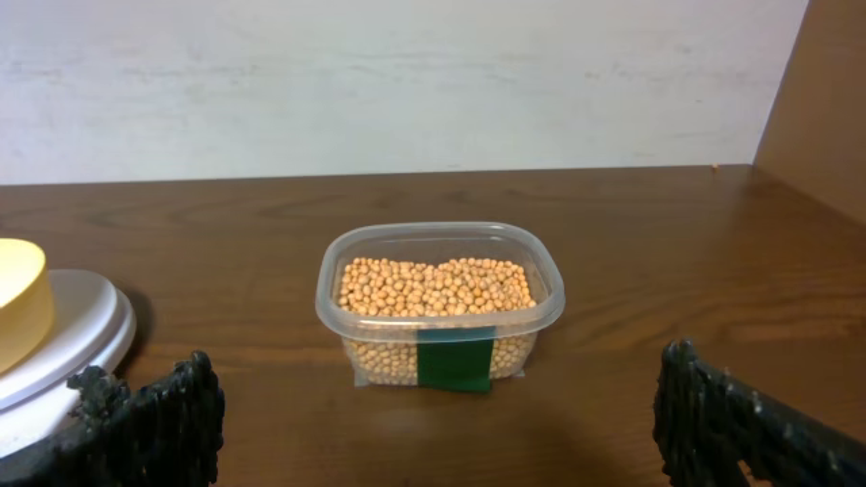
Q: would 0.3 metres of forward travel leave the gripper short of the green label
Reply YES or NO.
A: NO
Q: Project the fingertip-to-yellow scoop vector onto the approach axis: how long is it (meters)? Answer in a sentence.
A: Along the gripper's pointing direction, the yellow scoop lies ahead of the fingertips by 0.148 metres.
Q: How should I move, left or right, to get my gripper in line with the yellow scoop? Answer in a sentence.
A: With respect to the fingers, the yellow scoop is located on the left.
